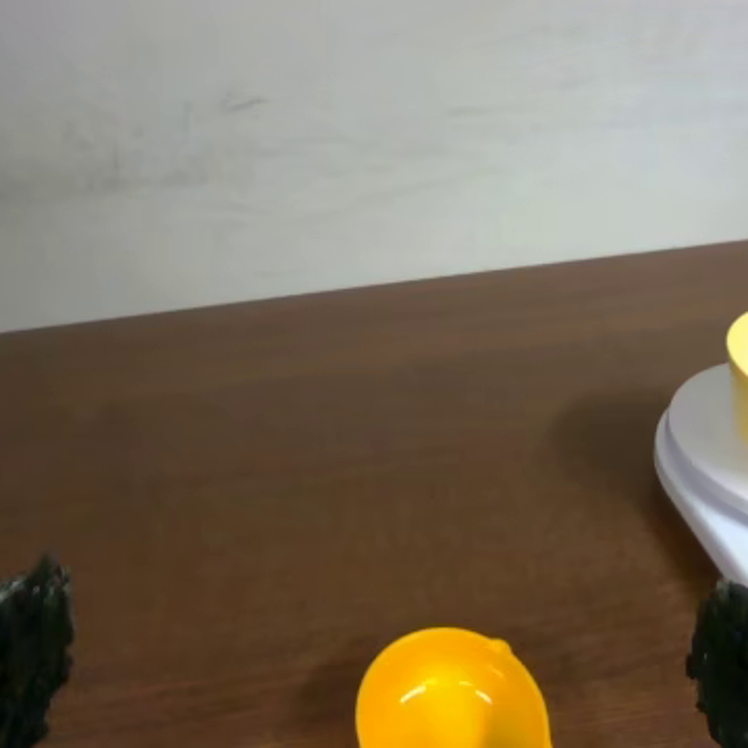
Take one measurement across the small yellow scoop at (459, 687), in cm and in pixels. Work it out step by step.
Real size ~ 6.1 cm
Endpoints: (360, 687), (537, 687)
Size in pixels = 537 - 360 = 177 px
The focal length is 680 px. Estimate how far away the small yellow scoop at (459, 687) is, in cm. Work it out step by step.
Distance = focal length * real size / size in pixels = 680 * 6.1 / 177 = 23.4 cm
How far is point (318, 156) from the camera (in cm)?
56.2
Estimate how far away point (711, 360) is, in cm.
46.4
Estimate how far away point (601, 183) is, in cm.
59.8
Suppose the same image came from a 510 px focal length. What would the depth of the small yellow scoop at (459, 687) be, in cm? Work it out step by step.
Distance = focal length * real size / size in pixels = 510 * 6.1 / 177 = 17.6 cm
